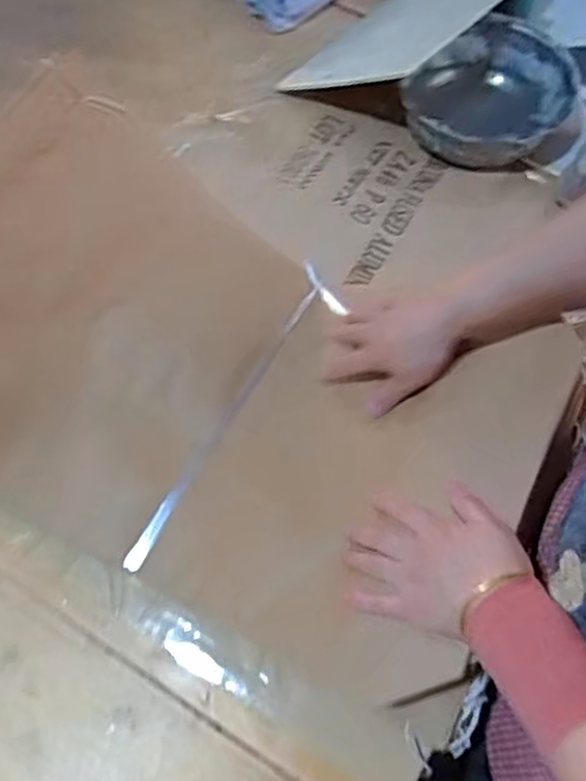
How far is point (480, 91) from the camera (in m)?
0.847
